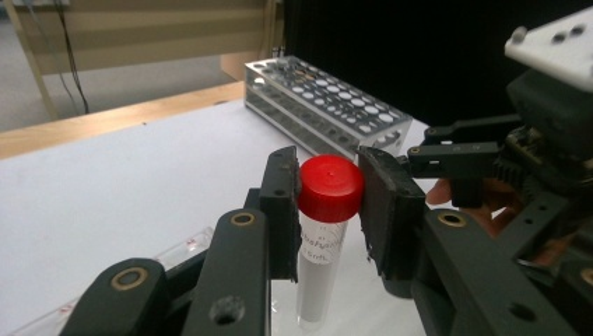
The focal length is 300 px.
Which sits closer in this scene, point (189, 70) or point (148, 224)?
point (148, 224)

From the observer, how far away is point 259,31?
5.686 ft

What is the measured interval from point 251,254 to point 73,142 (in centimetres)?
42.8

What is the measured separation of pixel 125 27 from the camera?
1324mm

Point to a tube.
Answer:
(319, 269)

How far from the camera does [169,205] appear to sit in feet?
1.059

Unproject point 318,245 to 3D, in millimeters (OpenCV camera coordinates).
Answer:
(8, 30, 118)

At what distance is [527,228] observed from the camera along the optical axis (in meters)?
0.136

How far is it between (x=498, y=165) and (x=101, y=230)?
32.9cm

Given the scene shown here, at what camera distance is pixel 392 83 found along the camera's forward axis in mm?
1131

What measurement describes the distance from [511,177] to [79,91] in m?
1.692

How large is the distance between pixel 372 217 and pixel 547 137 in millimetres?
130

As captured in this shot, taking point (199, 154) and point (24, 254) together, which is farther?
point (199, 154)

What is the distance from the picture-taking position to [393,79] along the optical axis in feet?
3.683

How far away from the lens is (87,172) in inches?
13.57

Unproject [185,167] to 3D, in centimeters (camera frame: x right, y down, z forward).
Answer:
(-13.7, -0.1, 37.3)

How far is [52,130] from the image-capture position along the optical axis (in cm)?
43.1

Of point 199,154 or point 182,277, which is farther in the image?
point 199,154
